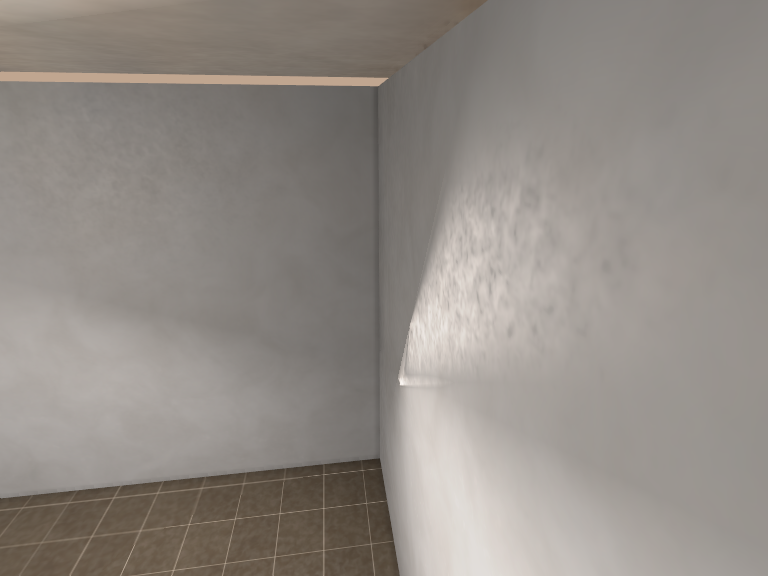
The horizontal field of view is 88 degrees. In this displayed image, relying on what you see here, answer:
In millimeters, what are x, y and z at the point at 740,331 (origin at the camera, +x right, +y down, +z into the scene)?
(276, 34, 310)

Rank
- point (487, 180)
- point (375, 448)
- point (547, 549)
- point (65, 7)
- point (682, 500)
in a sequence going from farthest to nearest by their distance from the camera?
point (375, 448), point (65, 7), point (487, 180), point (547, 549), point (682, 500)

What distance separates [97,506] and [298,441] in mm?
1437

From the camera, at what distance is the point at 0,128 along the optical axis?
2071 millimetres

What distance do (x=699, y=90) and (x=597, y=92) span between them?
0.138 meters

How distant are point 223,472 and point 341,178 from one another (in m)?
2.393

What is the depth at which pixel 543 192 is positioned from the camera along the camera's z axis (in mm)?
582

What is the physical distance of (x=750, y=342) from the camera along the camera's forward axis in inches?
11.91

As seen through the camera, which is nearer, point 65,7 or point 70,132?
point 65,7

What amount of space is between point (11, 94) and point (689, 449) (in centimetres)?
294.9

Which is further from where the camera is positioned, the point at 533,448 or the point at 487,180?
the point at 487,180

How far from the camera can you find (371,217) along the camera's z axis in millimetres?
2508

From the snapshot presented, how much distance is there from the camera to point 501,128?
0.709 meters

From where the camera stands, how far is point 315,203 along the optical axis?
2430 millimetres

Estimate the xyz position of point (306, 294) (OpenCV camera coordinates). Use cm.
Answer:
(-51.1, 4.3, 263.7)

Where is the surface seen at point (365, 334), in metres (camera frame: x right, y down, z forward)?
(-0.130, 0.326, 2.807)

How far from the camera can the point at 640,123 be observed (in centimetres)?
39.7

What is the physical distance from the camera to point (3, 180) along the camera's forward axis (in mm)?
2159

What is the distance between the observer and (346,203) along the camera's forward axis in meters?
2.455

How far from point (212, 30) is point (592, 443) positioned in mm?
1407

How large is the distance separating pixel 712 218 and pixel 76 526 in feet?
12.161

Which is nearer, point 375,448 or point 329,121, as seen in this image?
point 329,121

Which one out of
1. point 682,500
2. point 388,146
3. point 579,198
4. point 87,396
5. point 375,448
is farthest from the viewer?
point 375,448
